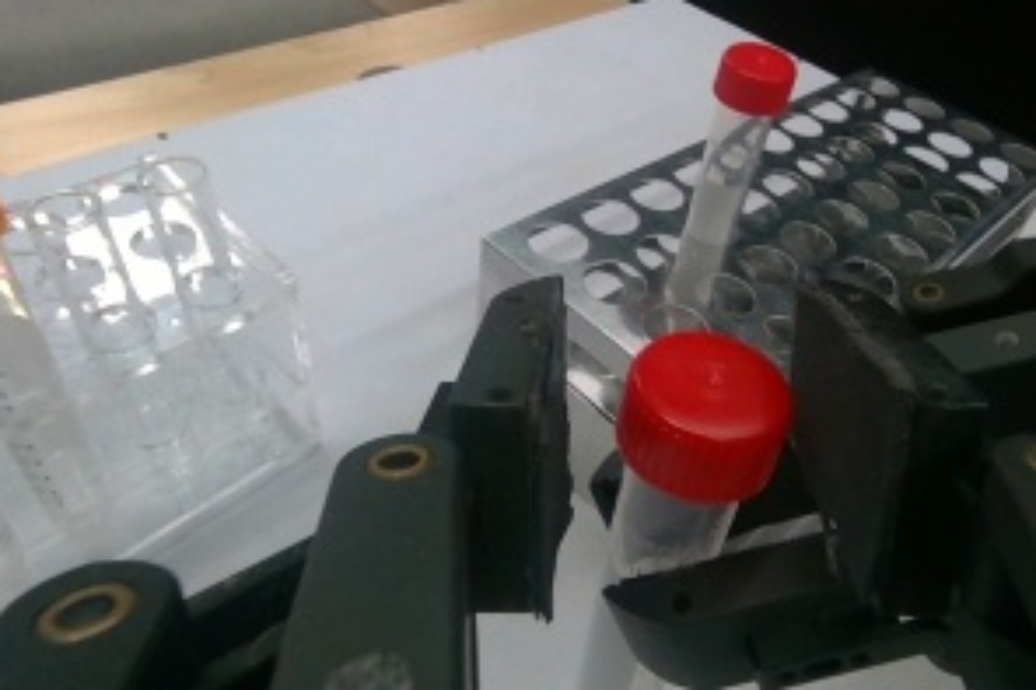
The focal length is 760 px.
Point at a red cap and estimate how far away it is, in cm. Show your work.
Location: (708, 397)
Edges: (623, 390), (783, 443)
Apparent size = sqrt((783 - 623)^2 + (443 - 390)^2) = 169 px
True size ≈ 2.0 cm
Distance from the camera = focal length * true size / apparent size = 760 * 2.0 / 169 = 9.0 cm
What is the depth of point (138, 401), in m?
0.191
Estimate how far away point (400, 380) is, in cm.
28.1
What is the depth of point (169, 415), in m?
0.202
